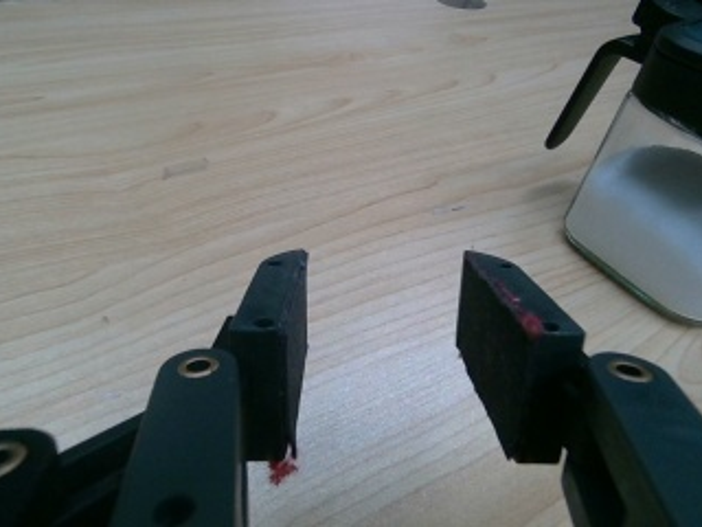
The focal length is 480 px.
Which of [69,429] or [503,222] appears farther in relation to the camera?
[503,222]

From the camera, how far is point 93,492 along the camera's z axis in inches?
2.36

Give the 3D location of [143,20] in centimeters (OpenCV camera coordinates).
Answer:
(-15.8, -18.5, 35.7)

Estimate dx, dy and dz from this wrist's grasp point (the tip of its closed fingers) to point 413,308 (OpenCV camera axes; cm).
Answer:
(1.7, 0.9, 6.5)

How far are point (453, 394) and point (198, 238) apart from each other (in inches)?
4.57

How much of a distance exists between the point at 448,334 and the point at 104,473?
12.8cm

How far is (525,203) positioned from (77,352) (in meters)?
0.20

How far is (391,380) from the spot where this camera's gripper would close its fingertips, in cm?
5.2

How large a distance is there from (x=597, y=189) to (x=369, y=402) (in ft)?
0.41

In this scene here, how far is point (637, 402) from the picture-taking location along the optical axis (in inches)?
2.41

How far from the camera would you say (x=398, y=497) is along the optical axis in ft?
0.42

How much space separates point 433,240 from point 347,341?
0.07m

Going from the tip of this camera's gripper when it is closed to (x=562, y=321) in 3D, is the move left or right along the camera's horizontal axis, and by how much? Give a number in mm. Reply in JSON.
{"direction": "right", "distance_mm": 27}

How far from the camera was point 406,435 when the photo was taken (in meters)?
0.14

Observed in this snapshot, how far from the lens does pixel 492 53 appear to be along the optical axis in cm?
37.1

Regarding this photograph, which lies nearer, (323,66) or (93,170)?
(93,170)

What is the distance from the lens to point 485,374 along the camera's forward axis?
0.298 feet

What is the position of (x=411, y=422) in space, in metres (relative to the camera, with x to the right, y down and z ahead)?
(0.018, 0.048, 0.145)

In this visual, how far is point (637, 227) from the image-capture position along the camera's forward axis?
18.2cm

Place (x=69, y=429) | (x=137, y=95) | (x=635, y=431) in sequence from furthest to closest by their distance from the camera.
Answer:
(x=137, y=95) → (x=69, y=429) → (x=635, y=431)

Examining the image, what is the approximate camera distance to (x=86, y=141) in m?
0.24

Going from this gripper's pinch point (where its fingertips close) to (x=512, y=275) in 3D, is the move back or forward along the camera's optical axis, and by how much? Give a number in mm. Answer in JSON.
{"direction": "back", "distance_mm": 22}

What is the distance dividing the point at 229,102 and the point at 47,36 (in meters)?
0.16

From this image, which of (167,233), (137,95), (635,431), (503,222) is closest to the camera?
(635,431)

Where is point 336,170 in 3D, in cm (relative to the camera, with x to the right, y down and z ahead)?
(-0.7, -4.7, 23.9)

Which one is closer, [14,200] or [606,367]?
[606,367]

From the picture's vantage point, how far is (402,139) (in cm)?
26.5
